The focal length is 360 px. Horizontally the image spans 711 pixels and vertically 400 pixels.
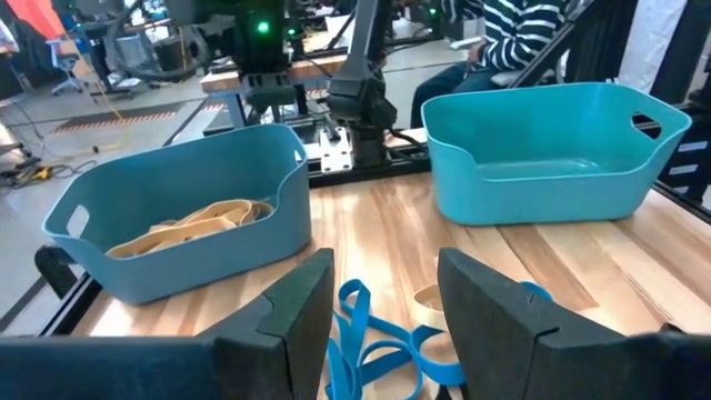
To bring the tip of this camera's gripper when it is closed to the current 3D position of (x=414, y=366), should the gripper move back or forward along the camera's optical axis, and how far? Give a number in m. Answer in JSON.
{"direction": "forward", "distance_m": 0.197}

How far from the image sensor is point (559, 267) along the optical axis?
38.3 cm

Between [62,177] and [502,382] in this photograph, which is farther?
[62,177]

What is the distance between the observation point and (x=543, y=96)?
515mm

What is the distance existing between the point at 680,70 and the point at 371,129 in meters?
2.460

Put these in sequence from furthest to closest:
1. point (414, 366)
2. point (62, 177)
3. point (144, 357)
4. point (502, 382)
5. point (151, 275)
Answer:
point (62, 177)
point (151, 275)
point (414, 366)
point (502, 382)
point (144, 357)

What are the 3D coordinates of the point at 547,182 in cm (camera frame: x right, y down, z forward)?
(20.9, -2.3, 39.5)

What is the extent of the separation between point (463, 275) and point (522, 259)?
1.160ft

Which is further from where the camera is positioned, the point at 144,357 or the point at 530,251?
the point at 530,251

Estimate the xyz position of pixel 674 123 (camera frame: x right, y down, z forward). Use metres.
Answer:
(0.345, -0.086, 0.387)

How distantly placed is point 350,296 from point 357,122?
0.268 metres

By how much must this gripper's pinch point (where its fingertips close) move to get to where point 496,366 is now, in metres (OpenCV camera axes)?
(0.018, 0.014, -0.037)

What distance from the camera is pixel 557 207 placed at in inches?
16.43

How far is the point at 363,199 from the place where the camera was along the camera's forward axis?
542 millimetres

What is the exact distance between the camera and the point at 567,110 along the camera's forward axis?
518 mm

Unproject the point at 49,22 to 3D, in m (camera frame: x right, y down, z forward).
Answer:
(-3.653, -2.138, 4.226)

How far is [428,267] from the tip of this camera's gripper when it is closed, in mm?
310

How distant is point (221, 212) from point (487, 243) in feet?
1.134

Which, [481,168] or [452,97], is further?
[481,168]

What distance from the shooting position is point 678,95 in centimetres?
209.9

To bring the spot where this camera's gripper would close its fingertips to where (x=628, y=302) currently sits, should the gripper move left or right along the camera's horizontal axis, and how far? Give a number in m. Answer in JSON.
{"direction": "right", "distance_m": 0.244}

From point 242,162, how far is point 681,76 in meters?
2.625

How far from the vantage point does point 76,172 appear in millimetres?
3118

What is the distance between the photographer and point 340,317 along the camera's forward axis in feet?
1.086

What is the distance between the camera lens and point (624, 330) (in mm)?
311

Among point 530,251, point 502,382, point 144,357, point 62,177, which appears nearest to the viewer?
point 144,357

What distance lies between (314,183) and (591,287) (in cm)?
40.0
